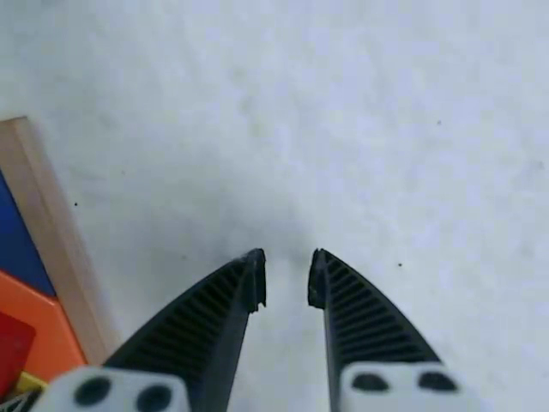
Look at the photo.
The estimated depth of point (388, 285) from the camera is 5.3 inches.
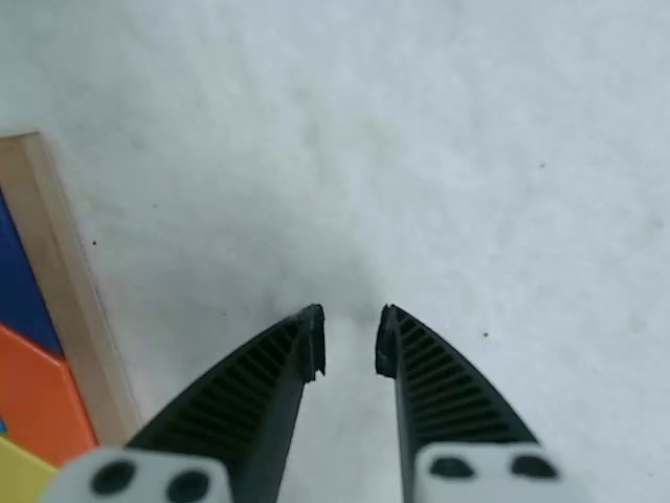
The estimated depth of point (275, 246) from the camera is 5.0 inches.
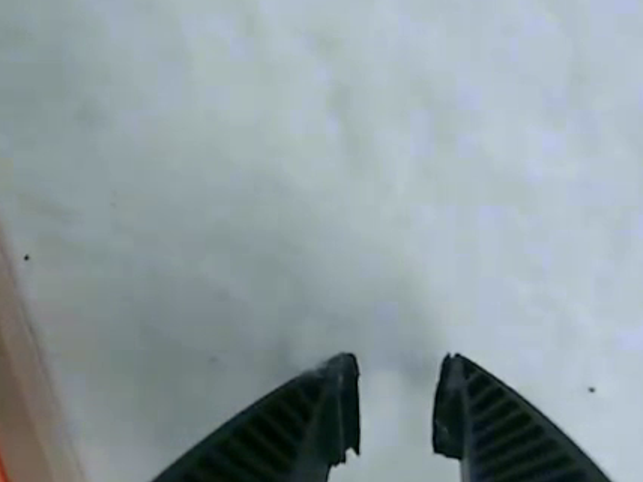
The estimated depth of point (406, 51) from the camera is 4.5 inches.
